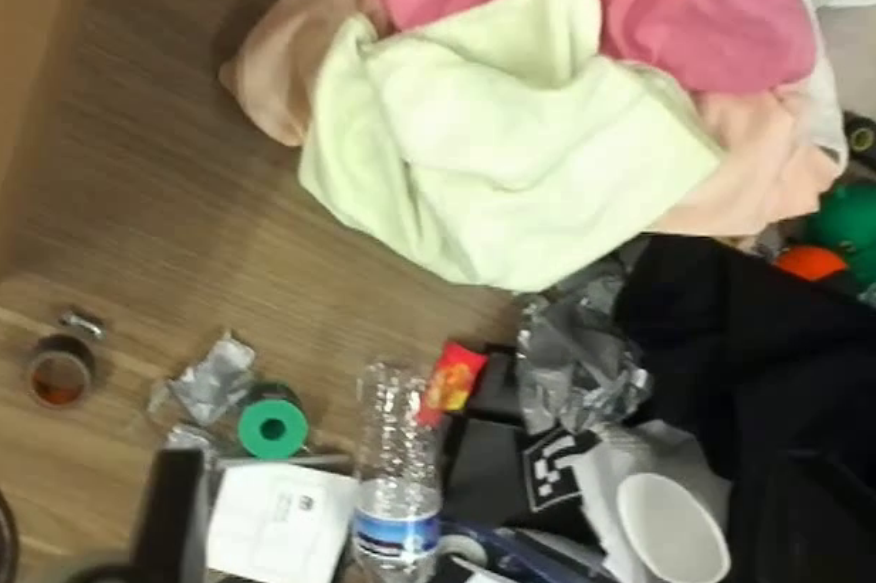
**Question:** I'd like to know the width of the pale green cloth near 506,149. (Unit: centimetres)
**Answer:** 18 centimeters

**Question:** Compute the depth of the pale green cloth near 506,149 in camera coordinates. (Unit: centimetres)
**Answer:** 60 centimeters

